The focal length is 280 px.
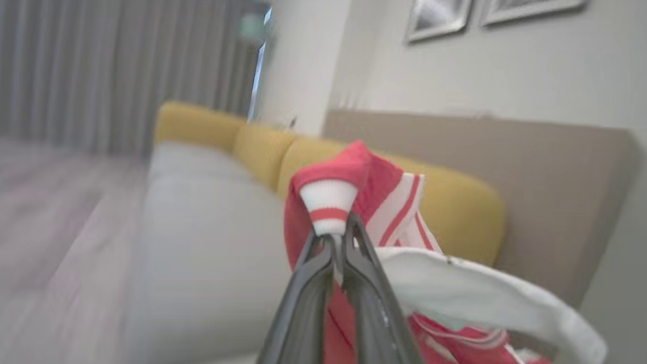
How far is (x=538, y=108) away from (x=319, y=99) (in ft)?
4.330

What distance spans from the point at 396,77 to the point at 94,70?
9.420ft

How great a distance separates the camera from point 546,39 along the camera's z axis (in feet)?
3.408

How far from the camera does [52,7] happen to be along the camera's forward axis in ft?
8.222

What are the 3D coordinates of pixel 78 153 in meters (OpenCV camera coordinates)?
(-2.266, -0.267, 2.608)

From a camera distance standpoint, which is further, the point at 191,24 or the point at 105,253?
the point at 191,24

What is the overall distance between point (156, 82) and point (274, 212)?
9.058 feet

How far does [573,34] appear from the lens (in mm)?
957

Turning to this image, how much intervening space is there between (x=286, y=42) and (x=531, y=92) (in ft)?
7.585

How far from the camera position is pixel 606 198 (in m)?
0.651

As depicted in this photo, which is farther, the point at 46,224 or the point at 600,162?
the point at 46,224

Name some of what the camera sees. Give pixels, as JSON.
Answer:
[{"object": "striped white cuff", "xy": [328, 205]}]

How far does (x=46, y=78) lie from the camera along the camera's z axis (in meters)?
2.585

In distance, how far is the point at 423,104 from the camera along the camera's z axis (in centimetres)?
152.1

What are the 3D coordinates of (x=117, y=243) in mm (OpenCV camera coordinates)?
(-936, 278, 1263)

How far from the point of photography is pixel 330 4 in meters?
2.052

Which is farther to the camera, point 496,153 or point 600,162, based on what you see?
point 496,153

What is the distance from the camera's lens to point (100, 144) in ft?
9.373
